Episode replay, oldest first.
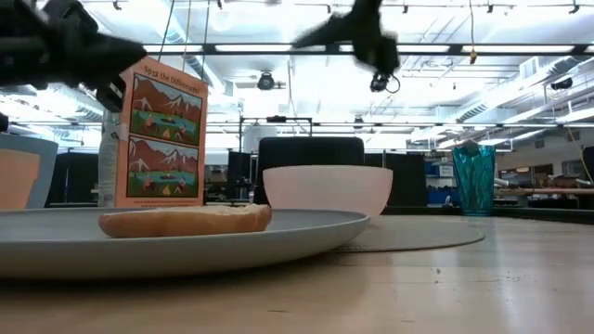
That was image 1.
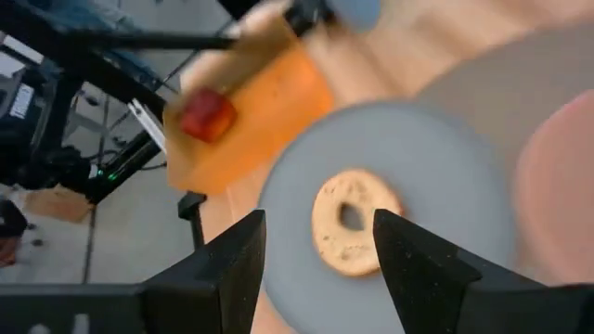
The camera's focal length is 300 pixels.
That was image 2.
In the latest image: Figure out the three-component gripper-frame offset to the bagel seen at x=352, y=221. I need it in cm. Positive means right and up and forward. [+4.7, -10.5, +17.9]
